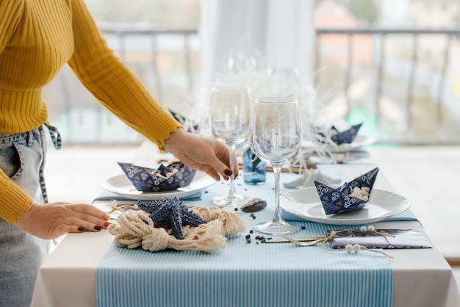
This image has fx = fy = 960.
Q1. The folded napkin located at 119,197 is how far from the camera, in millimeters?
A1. About 1755 mm

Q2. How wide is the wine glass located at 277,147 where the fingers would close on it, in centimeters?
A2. About 7.1 cm

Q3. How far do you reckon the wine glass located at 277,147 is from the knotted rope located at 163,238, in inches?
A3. About 8.9 in

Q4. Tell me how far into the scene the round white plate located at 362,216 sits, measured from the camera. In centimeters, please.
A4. About 159.0 cm

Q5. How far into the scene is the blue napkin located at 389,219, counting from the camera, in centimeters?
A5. About 159.6 cm

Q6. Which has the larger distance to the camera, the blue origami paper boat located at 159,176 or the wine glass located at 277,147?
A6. The blue origami paper boat

